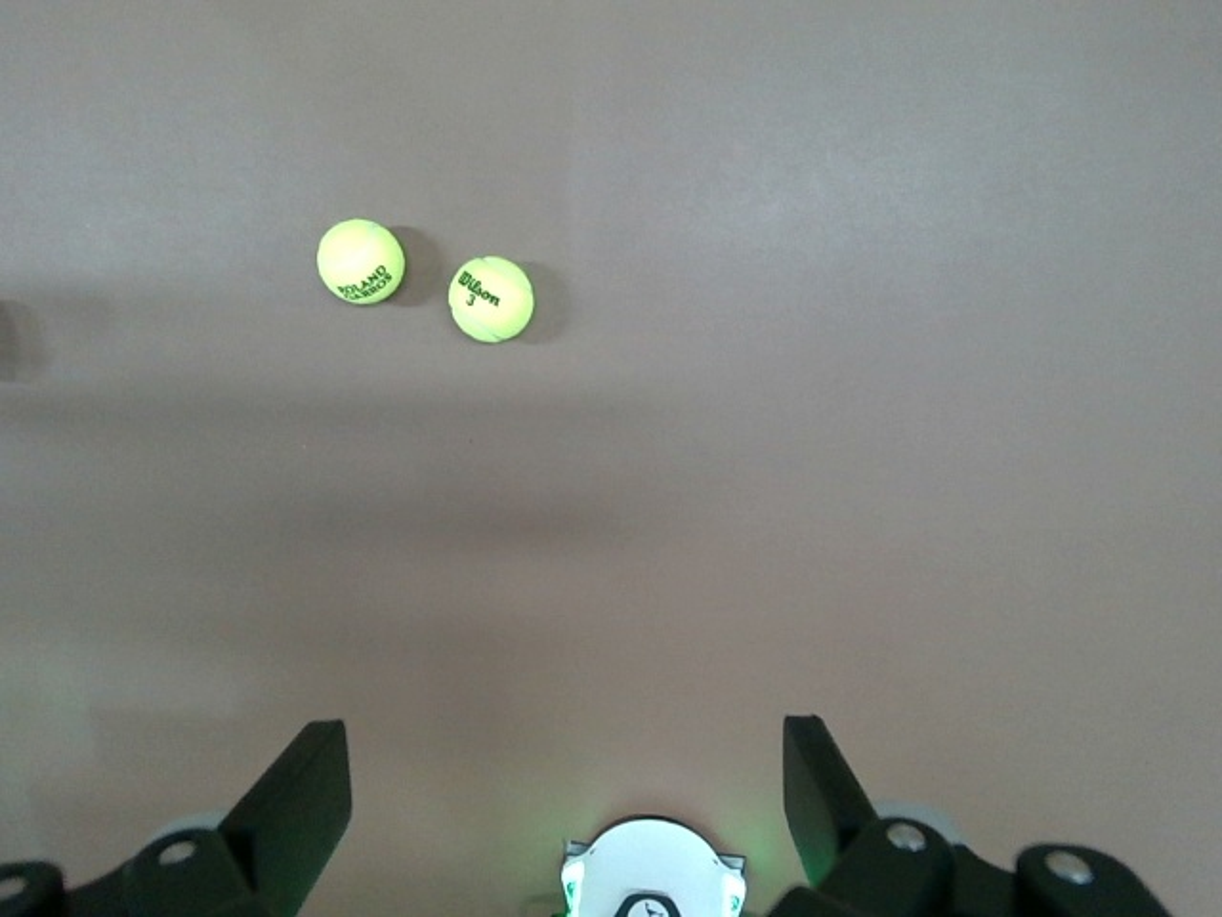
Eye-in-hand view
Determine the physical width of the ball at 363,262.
0.068 m

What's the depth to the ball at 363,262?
0.586 m

